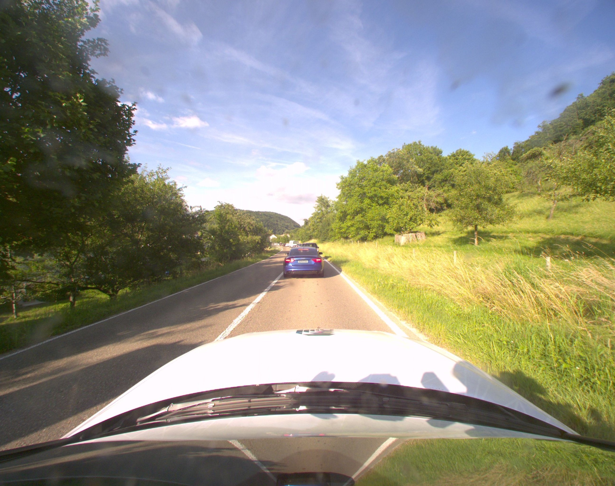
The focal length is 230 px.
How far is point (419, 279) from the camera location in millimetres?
6745

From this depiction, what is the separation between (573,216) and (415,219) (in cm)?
1033

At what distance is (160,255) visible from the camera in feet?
40.3

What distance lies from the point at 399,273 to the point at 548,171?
5370mm

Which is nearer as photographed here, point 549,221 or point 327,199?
point 549,221

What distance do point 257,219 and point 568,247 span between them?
2969cm

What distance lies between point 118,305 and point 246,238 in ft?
72.9

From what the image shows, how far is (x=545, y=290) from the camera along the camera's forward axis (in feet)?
14.2

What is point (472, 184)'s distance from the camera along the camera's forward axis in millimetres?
14711

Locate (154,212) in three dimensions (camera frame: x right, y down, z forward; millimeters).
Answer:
(-7850, -1423, 11514)

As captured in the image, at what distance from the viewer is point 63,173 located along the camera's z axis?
5.59 m

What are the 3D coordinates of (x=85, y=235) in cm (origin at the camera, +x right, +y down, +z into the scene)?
(-610, -16, 619)

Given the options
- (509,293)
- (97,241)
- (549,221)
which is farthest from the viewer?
(549,221)

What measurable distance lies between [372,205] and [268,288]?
1054 inches

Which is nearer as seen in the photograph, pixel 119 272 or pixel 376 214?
pixel 119 272

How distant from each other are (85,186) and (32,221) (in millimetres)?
1436

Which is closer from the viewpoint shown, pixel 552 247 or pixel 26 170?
pixel 26 170

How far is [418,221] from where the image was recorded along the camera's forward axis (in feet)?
71.1

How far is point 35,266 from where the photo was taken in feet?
28.9

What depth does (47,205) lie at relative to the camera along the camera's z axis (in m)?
5.45

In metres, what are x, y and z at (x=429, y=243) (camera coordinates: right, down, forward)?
(9.60, 0.11, 18.75)

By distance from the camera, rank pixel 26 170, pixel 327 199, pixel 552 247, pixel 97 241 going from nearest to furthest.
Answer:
pixel 26 170, pixel 97 241, pixel 552 247, pixel 327 199

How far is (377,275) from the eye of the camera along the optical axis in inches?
368
